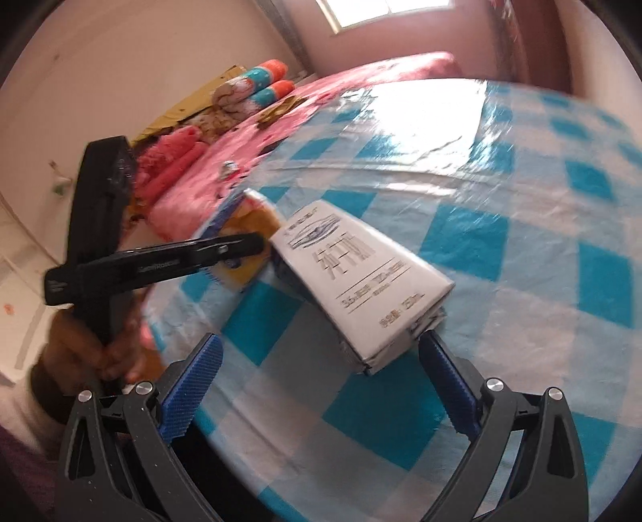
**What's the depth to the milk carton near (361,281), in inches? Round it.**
5 inches.

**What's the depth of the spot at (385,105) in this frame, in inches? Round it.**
13 inches.

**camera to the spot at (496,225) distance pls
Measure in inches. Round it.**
6 inches.

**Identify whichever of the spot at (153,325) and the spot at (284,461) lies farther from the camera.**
The spot at (153,325).

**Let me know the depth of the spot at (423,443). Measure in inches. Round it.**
4 inches.

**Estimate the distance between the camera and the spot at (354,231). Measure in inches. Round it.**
6 inches.

